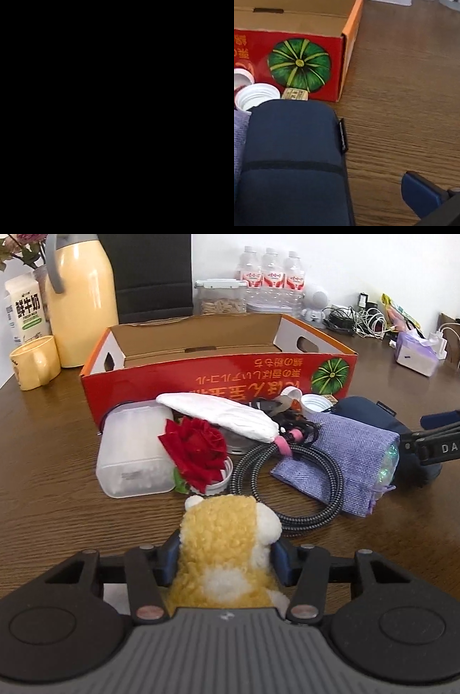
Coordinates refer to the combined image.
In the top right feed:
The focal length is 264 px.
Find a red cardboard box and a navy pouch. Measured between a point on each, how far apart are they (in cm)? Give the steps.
Red cardboard box: pixel (234, 53), depth ≈ 23.7 cm
Navy pouch: pixel (294, 160), depth ≈ 16.4 cm
Gap across the image ≈ 10.7 cm
Depth gap = 23.7 − 16.4 = 7.3 cm
Total distance = √(gap across the image² + depth gap²) = √(10.7² + 7.3²) = 13.0 cm
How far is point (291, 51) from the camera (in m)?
0.223
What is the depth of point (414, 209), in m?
0.117
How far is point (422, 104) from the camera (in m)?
0.257
